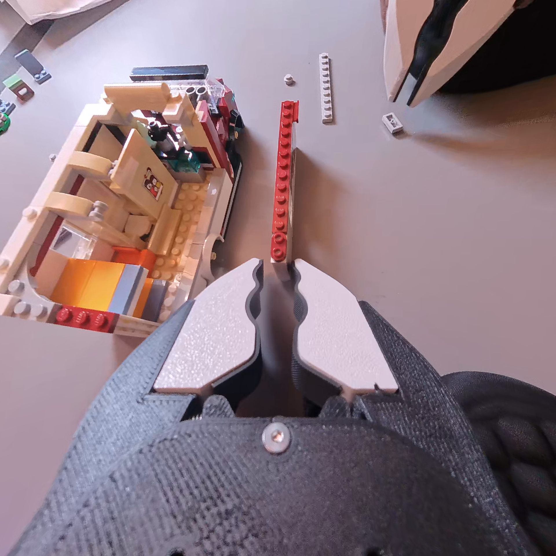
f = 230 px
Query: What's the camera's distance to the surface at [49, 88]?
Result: 254 mm
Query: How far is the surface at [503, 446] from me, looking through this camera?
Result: 96 mm
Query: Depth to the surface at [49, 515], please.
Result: 43 mm
